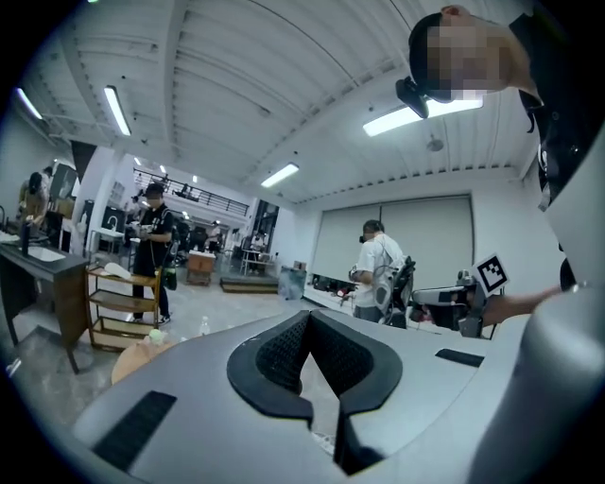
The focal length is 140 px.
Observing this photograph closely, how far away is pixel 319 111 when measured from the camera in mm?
1395

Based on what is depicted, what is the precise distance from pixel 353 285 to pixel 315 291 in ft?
3.089

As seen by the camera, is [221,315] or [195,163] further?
[195,163]

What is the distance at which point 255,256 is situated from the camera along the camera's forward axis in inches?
174.12

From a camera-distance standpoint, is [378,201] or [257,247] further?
[257,247]

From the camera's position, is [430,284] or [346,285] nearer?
[430,284]

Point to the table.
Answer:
(141, 356)

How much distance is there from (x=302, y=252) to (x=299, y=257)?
0.194m

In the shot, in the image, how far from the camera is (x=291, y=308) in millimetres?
2849

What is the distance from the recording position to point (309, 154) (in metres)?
2.252

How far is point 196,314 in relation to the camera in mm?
1666

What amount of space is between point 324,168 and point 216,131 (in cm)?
204.4

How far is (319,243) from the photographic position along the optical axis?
3895 mm

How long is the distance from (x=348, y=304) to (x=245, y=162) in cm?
370.0

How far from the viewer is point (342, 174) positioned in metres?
2.668

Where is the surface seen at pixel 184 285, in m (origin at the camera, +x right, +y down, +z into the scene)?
(-2.643, 1.004, 2.494)

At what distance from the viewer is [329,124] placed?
1.546 metres

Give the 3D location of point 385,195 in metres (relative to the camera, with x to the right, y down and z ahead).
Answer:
(1.580, -0.898, 2.585)
